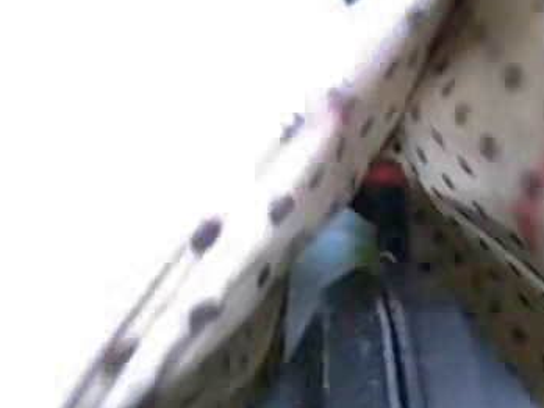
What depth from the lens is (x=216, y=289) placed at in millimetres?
61

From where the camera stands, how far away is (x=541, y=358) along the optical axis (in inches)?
2.88

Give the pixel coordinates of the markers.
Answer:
[388, 205]

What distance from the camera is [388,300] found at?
69 millimetres

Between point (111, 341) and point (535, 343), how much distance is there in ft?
0.168

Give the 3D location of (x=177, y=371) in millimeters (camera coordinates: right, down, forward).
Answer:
(-10, 17, 63)

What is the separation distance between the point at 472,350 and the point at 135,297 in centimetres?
3.4

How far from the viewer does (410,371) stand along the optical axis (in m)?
0.061

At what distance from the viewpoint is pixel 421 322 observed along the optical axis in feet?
0.212

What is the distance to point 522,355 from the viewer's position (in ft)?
0.250

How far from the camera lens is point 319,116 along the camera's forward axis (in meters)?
0.056

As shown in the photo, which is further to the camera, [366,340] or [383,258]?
[383,258]

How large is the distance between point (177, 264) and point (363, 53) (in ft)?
0.084

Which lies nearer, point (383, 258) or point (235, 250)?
point (235, 250)

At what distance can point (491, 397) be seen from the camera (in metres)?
0.057

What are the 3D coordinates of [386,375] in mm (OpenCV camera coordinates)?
(12, 17, 61)

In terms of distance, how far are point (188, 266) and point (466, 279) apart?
0.149ft
